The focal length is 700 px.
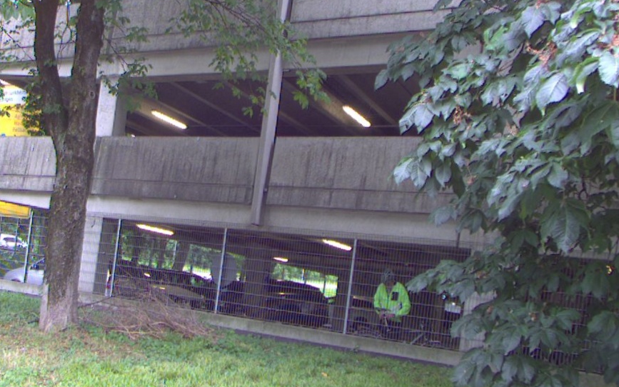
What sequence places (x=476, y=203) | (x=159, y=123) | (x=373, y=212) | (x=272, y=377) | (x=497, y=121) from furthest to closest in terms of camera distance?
(x=159, y=123), (x=373, y=212), (x=272, y=377), (x=476, y=203), (x=497, y=121)

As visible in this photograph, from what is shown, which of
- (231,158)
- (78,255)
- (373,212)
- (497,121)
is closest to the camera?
(497,121)

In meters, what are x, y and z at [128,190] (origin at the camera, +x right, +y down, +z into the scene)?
(-3.63, -0.07, 13.83)

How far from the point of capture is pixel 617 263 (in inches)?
217

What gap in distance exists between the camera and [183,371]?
6858 millimetres

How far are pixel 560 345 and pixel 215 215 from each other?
900 centimetres

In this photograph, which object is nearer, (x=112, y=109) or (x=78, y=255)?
(x=78, y=255)

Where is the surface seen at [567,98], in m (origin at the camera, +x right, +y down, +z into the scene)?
(0.95, -0.33, 2.89)

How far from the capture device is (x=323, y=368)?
8.48 m

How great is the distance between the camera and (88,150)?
28.6 ft

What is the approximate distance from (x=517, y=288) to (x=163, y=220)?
916 cm

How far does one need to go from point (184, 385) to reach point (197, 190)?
701 cm

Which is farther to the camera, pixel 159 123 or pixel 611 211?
pixel 159 123

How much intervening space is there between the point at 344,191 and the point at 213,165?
266 cm

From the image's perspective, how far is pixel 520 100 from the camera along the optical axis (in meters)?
3.02

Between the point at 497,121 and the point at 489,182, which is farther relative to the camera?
the point at 489,182

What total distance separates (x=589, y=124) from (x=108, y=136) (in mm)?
12256

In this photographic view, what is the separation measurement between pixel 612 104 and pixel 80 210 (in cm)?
693

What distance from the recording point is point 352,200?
1194 cm

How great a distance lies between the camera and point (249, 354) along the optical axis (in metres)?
8.51

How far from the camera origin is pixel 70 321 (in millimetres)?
8336

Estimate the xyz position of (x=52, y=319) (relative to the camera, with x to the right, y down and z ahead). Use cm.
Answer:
(-319, 149, 833)

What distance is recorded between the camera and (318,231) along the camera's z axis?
12270 millimetres
